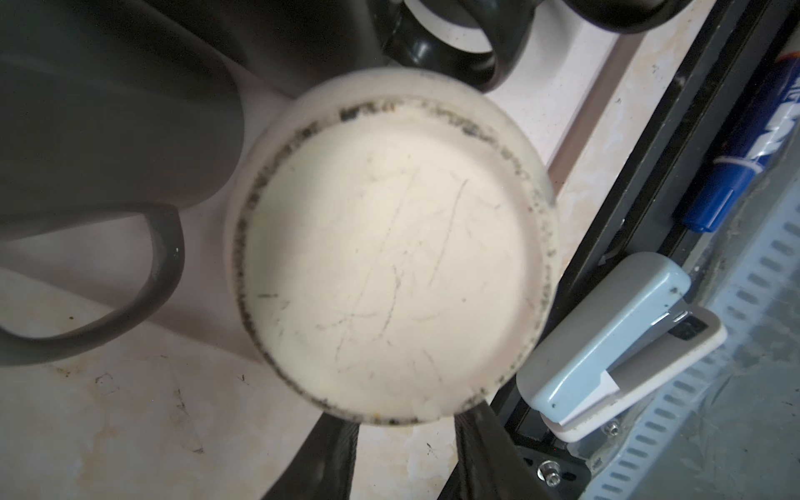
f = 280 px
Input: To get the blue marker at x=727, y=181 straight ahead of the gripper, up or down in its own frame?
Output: Up
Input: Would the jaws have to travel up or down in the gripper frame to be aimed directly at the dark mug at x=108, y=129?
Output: Up
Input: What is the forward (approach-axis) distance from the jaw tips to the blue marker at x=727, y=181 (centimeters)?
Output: 8.0 centimeters
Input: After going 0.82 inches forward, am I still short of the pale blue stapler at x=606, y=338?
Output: Yes
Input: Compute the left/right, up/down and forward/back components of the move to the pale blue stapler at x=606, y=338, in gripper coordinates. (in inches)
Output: Right: 4.2 inches, down: 0.8 inches, forward: 1.8 inches
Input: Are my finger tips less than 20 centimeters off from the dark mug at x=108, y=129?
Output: Yes
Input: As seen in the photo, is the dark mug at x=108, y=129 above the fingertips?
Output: Yes
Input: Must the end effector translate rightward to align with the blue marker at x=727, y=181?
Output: Yes
